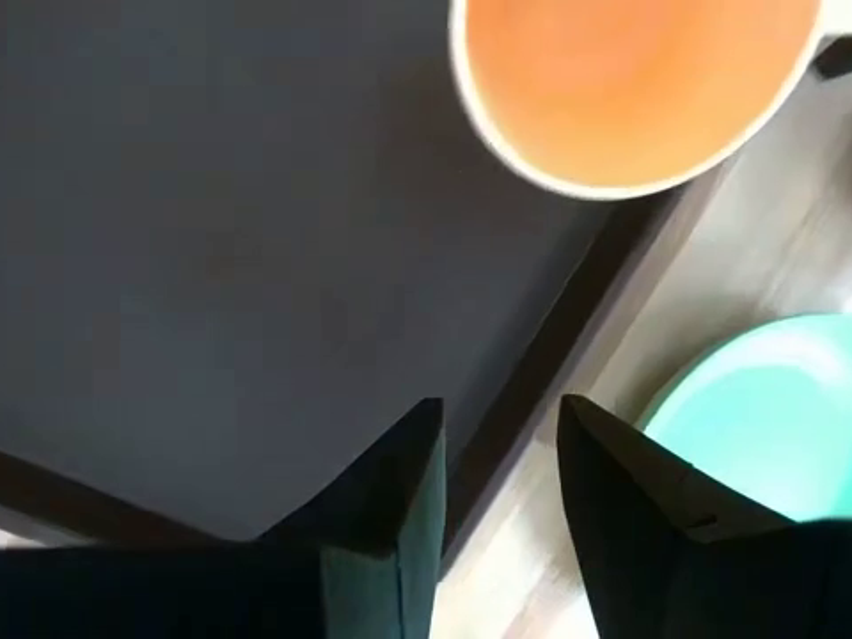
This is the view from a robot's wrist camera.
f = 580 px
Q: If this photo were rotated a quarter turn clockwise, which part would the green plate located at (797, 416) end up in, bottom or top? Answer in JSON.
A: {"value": "bottom"}
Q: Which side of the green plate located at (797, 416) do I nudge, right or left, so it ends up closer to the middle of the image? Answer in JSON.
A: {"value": "right"}
